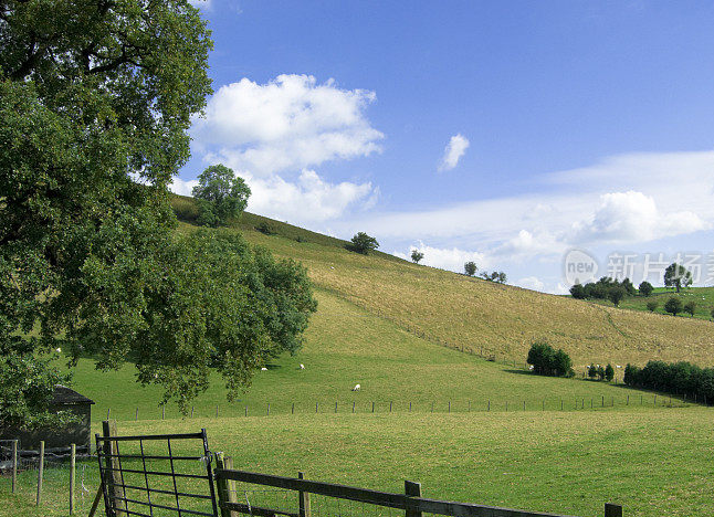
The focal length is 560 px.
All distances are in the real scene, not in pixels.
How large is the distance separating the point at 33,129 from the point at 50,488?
1126cm

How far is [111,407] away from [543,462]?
37.0 m

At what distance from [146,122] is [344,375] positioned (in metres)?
46.5

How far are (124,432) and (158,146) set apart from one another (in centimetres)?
2297

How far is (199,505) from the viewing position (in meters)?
17.2

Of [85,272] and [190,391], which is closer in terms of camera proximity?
[85,272]

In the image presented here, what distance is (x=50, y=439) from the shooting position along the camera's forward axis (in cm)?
2723

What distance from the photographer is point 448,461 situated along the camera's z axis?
75.8 ft

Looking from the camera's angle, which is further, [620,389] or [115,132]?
[620,389]

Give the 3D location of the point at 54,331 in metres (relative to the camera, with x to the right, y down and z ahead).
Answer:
(-9.93, 2.43, 18.43)

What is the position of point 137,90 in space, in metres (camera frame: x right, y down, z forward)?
(-7.86, -6.03, 20.19)

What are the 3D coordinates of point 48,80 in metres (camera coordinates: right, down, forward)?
(-10.49, -6.06, 19.21)

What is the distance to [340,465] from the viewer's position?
23051mm

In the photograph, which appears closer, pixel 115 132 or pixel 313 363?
pixel 115 132

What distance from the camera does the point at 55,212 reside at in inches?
640

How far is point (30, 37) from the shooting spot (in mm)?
19389

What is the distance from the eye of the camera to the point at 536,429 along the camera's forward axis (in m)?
33.7

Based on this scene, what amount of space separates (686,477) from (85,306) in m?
19.5

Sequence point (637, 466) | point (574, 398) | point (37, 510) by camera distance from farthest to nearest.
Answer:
point (574, 398), point (637, 466), point (37, 510)

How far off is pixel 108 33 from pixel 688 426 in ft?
114

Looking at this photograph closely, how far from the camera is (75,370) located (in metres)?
53.0

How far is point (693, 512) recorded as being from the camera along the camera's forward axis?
13161mm

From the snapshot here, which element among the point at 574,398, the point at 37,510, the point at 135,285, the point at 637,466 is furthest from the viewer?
the point at 574,398
